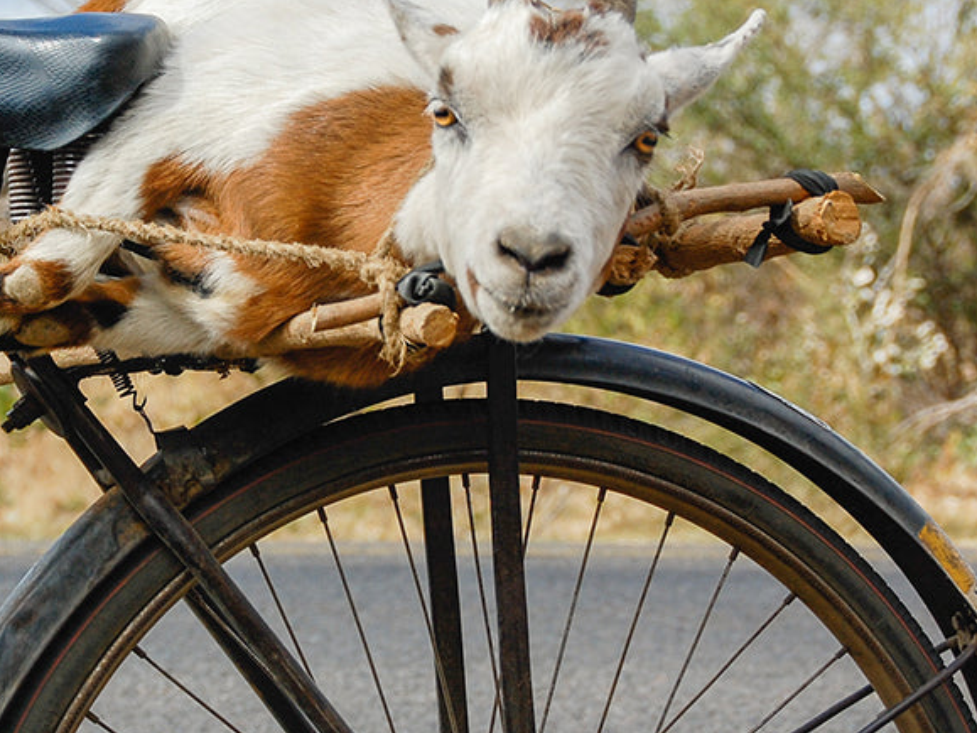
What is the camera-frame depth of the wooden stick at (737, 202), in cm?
164.1
